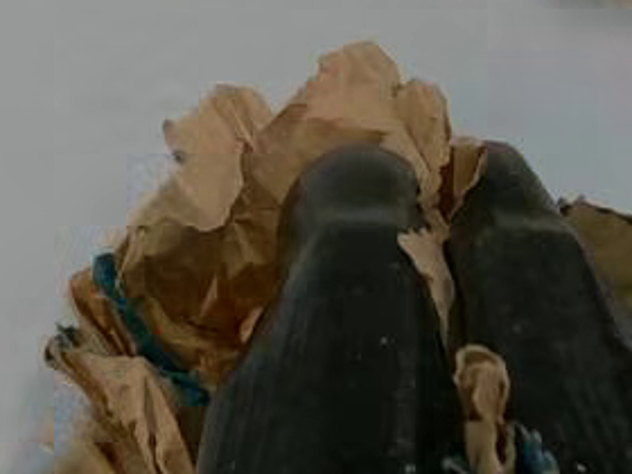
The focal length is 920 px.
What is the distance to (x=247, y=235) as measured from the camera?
0.107 m

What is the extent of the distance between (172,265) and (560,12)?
0.151 meters

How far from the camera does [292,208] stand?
0.299 ft

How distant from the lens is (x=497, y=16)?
0.733ft

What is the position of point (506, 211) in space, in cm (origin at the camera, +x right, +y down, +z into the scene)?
(1.8, -0.2, 8.5)

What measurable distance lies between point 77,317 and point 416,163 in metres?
0.057

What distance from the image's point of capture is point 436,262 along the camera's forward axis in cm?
7.8

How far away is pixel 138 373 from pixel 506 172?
5.1 cm

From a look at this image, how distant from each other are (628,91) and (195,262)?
0.421ft

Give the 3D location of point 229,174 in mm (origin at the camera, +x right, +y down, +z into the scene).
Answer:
(-10, -8, 111)

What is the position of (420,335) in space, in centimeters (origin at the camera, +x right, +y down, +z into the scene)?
(0.8, 0.7, 6.7)

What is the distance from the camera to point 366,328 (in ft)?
0.216

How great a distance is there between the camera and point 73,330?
0.133 m

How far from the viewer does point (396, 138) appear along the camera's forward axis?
4.18 inches

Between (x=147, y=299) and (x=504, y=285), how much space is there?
0.057m

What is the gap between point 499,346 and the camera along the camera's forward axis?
6.8cm

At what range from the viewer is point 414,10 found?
0.225m
